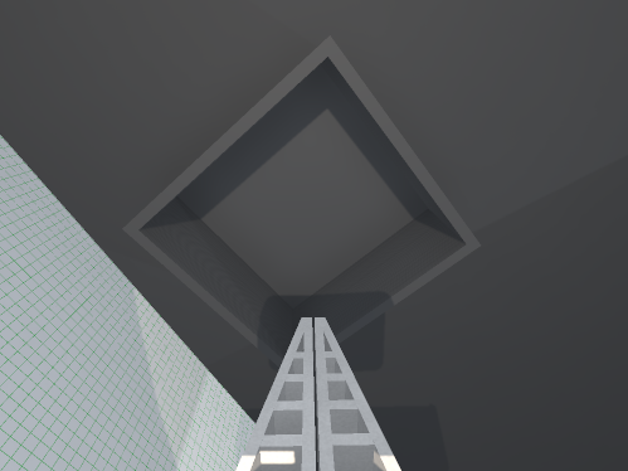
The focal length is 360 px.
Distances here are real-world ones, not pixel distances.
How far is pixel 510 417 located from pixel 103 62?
21.49 inches

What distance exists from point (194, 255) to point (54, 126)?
15.7 cm

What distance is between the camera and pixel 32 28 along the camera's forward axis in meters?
0.265

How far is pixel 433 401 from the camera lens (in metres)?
0.417

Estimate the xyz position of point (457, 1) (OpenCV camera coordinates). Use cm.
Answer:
(10.6, -17.3, 26.8)

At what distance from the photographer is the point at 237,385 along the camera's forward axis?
398mm

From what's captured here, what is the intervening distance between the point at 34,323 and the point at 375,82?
0.642 metres

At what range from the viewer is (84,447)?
0.565 m

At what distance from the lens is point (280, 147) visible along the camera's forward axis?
30.0cm

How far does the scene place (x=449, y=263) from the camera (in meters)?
0.256

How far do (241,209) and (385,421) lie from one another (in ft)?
0.990

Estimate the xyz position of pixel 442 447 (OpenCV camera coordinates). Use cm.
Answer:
(15.7, 26.0, 44.7)

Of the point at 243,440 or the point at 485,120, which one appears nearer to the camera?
the point at 485,120

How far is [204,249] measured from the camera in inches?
11.49

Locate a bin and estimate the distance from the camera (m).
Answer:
(305,212), 0.322 m

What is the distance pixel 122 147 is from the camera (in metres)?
0.299

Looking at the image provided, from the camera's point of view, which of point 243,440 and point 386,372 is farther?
point 243,440
